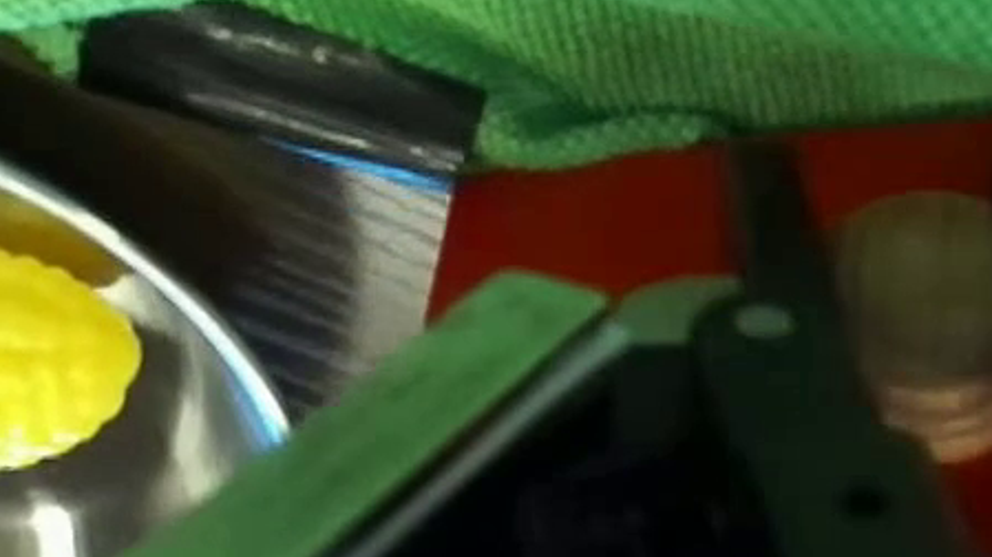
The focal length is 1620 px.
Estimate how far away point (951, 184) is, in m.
0.191
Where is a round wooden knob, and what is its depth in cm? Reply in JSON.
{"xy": [944, 292], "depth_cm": 16.5}
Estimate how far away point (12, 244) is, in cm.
22.9
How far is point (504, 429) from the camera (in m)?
0.114
